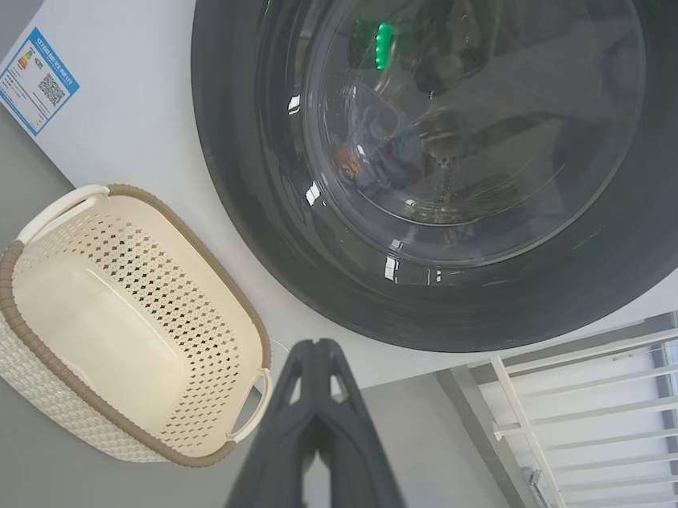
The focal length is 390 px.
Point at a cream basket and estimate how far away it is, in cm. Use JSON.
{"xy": [121, 332], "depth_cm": 49.7}
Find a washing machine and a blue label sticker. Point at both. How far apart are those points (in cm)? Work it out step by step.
Washing machine: at (474, 178), depth ≈ 39.4 cm
Blue label sticker: at (34, 85), depth ≈ 41.2 cm
Offset in the image plane ≈ 47.8 cm
Depth offset = 41.2 - 39.4 = 1.8 cm
Total distance = sqrt(offset in the image plane^2 + depth offset^2) = sqrt(47.8^2 + 1.8^2) = 47.8 cm
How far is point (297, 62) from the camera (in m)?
0.352
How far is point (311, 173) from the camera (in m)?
0.407
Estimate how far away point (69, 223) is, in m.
0.379
